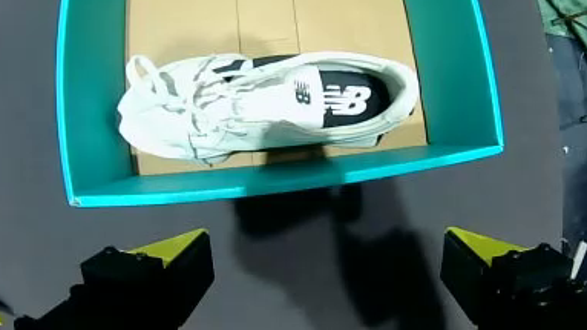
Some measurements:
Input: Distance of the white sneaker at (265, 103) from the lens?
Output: about 262mm
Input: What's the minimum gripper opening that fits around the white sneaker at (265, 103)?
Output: about 74mm
